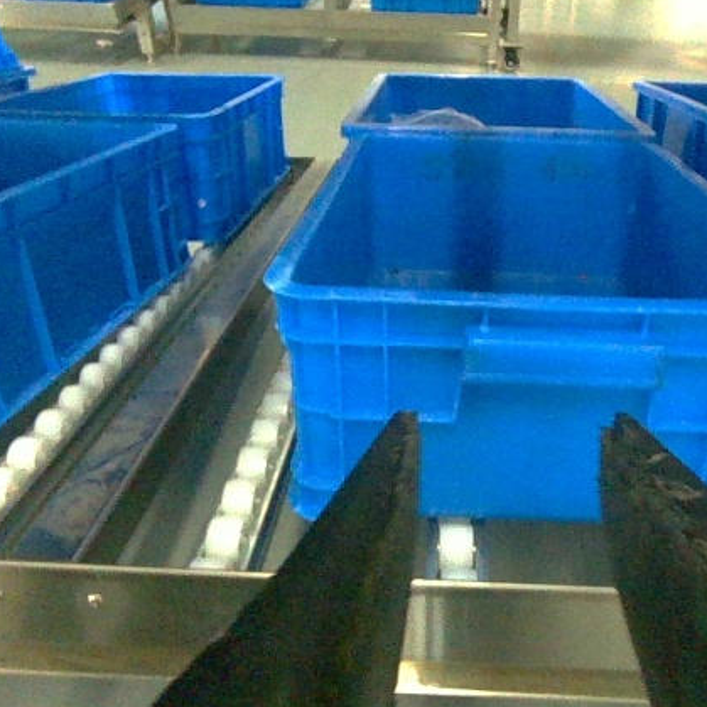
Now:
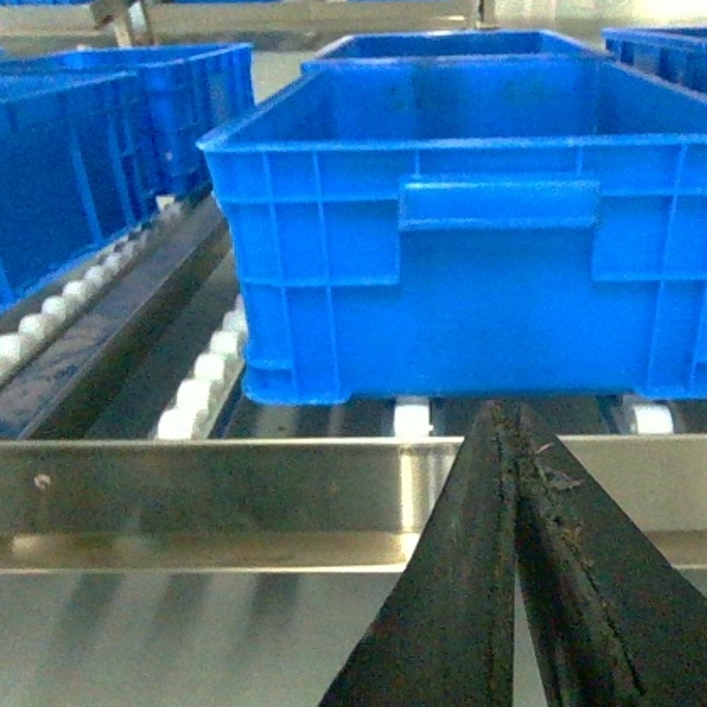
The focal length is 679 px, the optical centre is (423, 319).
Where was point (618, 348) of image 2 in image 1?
hidden
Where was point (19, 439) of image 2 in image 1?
[75, 561]
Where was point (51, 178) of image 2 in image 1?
[95, 244]
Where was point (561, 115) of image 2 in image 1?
[598, 191]
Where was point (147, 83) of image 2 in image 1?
[186, 135]
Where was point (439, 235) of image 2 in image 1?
[499, 381]
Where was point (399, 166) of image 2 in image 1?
[466, 318]
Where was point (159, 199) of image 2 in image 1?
[190, 246]
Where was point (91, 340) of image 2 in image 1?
[139, 434]
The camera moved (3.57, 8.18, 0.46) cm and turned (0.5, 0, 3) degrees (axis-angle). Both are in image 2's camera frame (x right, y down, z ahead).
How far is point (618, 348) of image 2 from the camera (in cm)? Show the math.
Same point in image 1: hidden, so can't triangulate
Depth ≈ 40.1 cm
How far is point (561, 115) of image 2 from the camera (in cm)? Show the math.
Same point in image 1: (598, 191)
Lens distortion: small
Corrected for the turn = (598, 191) rotated by (-0.5, 0, -3) degrees = (591, 188)
Shift in y = 188 - 115 = 73 px
Pixels from centre = 188 - 319 = -131 px
Depth = (focal length × move down - pixels from centre × move ahead) / shift = (679 × 8.18 - (-131) × 0.46) / 73 = (5554.22 - (-60.26)) / 73 = 5614.48 / 73 = 76.9 cm
